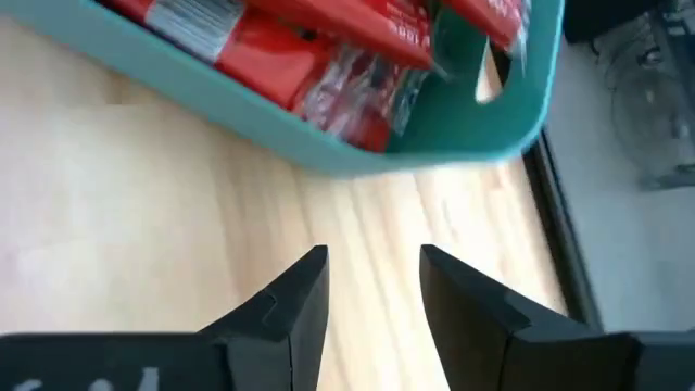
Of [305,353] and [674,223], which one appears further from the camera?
[674,223]

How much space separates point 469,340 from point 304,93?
0.396ft

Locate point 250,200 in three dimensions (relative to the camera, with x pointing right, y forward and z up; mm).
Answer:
(-57, 209, -2)

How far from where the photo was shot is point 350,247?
9.21 inches

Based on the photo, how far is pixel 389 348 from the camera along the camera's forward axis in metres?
0.233

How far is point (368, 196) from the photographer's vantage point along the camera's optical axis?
0.812 feet

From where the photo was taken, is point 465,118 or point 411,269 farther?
point 411,269

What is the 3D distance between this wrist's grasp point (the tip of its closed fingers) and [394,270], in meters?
0.143

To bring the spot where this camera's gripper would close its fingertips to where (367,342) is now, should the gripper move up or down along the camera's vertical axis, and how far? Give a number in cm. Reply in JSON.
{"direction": "down", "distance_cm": 7.6}

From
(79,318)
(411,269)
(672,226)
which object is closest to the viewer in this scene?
(79,318)

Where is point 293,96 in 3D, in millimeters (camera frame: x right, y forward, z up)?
(-23, 153, 44)

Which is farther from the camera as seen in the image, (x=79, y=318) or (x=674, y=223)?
(x=674, y=223)

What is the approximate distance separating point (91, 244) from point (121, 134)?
0.058 meters

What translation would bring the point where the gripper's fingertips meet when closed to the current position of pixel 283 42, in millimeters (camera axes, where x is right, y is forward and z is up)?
(-37, 41, 85)

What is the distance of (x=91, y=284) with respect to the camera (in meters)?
0.166

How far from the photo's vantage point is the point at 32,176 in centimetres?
16.3

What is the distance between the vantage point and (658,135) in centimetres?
222.4

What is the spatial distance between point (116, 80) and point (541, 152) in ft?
1.084

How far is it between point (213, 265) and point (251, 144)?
75 millimetres

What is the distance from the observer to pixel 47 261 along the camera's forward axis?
0.526 ft

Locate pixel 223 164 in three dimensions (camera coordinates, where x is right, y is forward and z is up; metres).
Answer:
(-0.072, 0.205, 0.019)

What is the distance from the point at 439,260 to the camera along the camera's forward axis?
0.093 m

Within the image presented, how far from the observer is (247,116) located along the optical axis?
16.3 cm

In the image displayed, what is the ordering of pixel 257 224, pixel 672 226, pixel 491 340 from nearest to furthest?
pixel 491 340, pixel 257 224, pixel 672 226

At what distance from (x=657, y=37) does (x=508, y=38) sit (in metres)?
2.609

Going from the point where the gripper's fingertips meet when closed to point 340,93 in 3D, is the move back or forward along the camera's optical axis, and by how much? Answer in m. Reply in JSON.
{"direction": "forward", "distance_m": 0.058}

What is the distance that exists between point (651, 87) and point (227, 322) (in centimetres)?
310.2
